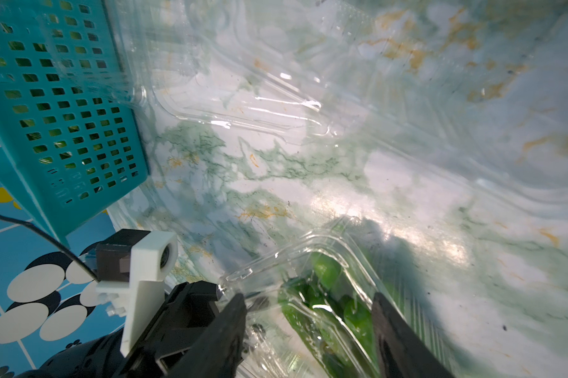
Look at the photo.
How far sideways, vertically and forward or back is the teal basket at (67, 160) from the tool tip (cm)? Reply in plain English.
22.9 cm to the left, 1.6 cm up and 13.0 cm forward.

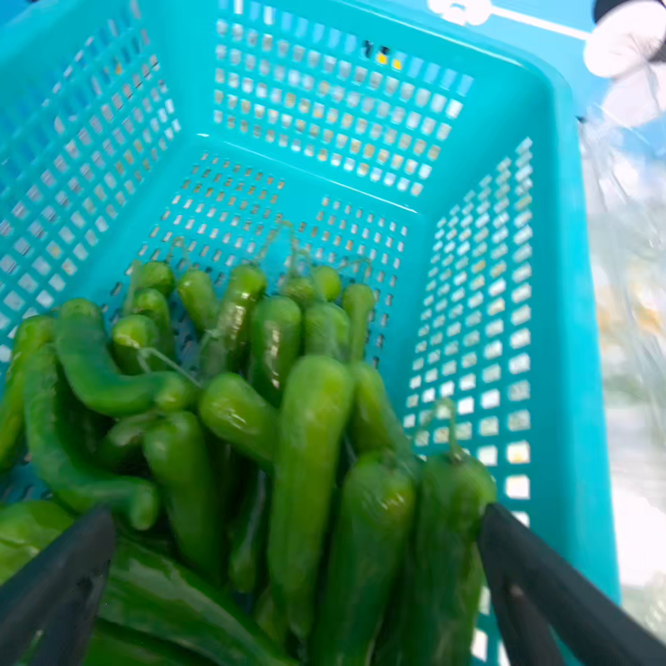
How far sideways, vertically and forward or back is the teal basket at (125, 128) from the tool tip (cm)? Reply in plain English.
10.9 cm to the left, 8.0 cm up and 21.7 cm forward.

